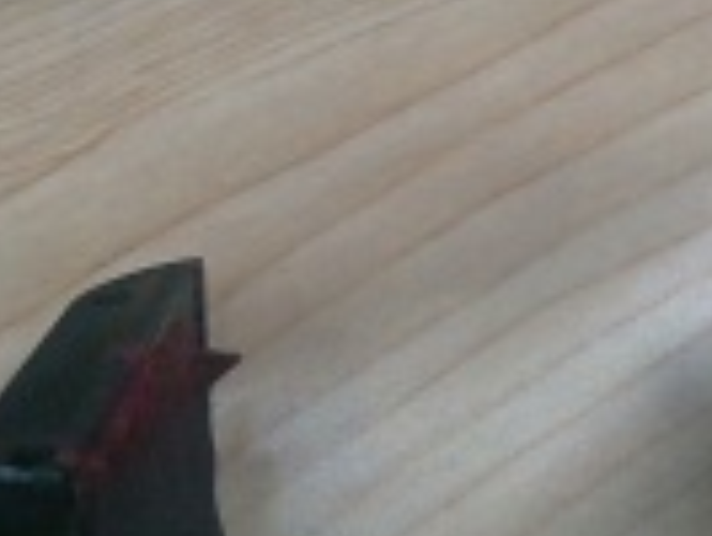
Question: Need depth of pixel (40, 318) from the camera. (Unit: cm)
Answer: 11.4 centimetres from the camera.

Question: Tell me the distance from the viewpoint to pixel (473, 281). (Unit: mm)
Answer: I'd say 115 millimetres.

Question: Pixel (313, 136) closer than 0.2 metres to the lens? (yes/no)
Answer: yes

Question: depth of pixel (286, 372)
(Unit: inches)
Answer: Maybe 4.4 inches.

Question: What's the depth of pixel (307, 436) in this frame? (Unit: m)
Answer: 0.107 metres, roughly.

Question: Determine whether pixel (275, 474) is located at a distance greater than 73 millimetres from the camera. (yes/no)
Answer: yes

